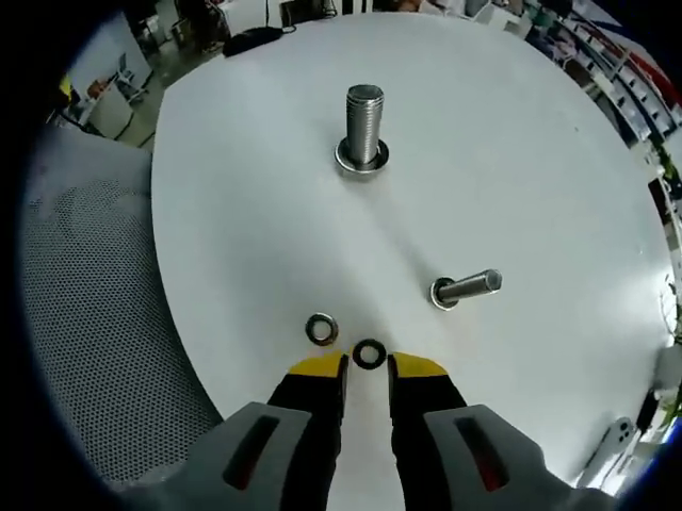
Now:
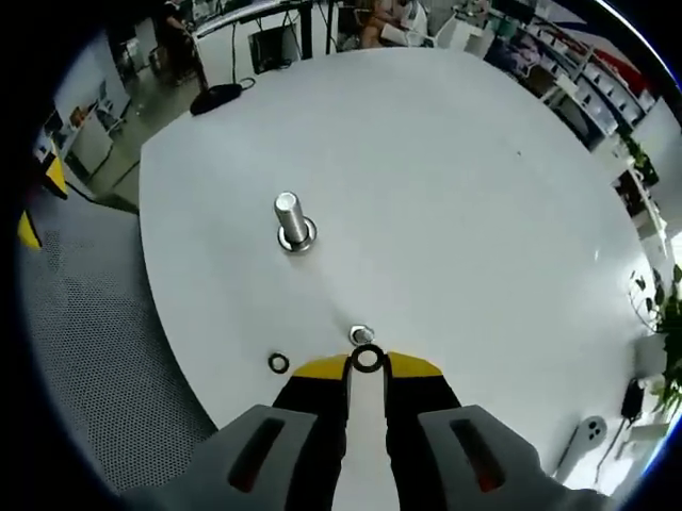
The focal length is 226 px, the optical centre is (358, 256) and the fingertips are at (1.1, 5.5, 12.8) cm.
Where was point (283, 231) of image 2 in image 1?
[345, 147]
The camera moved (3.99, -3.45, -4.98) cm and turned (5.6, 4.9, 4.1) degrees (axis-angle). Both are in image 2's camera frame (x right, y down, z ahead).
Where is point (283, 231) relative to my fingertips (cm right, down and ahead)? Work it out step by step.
Same point in image 1: (345, 147)
Lens distortion: too large to triangulate
Estimated depth ≈ 19.7 cm
Right of the camera ≈ -6.8 cm
Down from the camera ≈ -2.2 cm
Offset = (right, down, depth) - fingertips = (-6.8, -2.2, 19.7) - (1.1, 5.5, 12.8) = (-7.9, -7.7, 6.9) cm
If I closed now, would that point be between the fingertips? no
